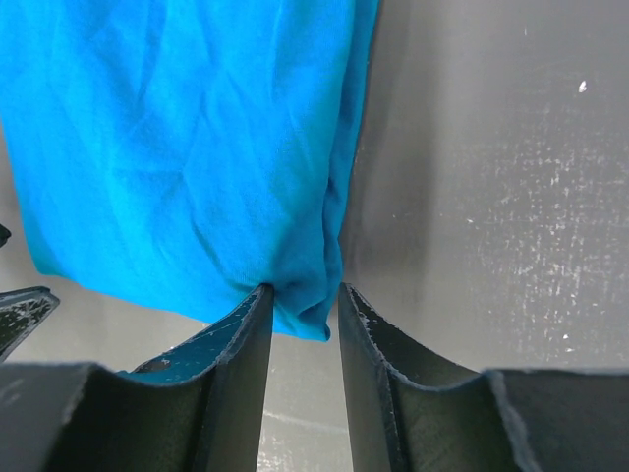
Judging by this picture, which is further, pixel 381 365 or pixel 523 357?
pixel 523 357

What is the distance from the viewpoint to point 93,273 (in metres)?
0.161

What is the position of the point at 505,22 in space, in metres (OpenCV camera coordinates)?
(0.060, -0.068, 0.119)

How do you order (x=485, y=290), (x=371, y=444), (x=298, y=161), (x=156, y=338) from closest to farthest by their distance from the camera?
(x=371, y=444) < (x=298, y=161) < (x=485, y=290) < (x=156, y=338)

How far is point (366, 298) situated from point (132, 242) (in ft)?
0.306

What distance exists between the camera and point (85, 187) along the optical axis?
0.483ft

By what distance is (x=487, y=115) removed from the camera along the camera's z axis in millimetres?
128

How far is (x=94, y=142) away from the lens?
13.9cm

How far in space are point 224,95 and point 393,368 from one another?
0.098m

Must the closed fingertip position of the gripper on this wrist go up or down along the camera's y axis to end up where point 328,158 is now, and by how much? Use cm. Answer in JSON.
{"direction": "up", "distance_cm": 4.6}

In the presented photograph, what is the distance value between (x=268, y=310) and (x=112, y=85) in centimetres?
9.6

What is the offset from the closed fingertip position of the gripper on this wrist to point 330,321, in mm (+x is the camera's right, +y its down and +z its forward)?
(11, 15, 17)

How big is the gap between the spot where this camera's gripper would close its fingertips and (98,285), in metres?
0.091

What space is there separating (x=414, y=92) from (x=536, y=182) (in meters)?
0.051

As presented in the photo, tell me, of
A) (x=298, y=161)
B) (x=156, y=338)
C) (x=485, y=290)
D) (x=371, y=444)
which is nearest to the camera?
(x=371, y=444)

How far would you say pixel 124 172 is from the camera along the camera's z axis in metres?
0.136

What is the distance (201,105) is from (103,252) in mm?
72

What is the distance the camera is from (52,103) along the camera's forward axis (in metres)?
0.145

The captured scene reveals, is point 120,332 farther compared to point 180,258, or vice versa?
point 120,332

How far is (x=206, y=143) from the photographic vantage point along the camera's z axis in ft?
0.423

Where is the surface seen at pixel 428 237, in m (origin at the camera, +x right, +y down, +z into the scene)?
(0.042, -0.001, 0.144)

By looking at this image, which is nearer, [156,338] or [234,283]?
[234,283]

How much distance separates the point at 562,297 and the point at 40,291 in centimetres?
21.3

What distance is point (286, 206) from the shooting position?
0.404ft

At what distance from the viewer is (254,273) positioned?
131mm

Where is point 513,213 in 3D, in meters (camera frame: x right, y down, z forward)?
(0.069, -0.009, 0.132)

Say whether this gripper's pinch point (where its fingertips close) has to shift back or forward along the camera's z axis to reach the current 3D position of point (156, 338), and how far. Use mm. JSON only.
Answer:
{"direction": "forward", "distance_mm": 53}
